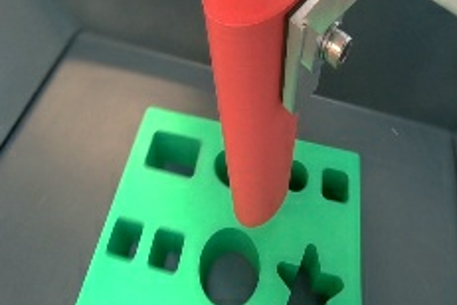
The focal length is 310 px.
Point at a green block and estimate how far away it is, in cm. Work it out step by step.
Pixel: (147, 300)
Edges: (99, 243), (359, 243)
Apparent size = 359 - 99 = 260 px
True size ~ 22.7 cm
Depth = focal length * true size / apparent size = 310 * 22.7 / 260 = 27.1 cm
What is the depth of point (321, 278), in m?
0.269
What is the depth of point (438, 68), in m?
0.345
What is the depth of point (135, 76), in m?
0.420
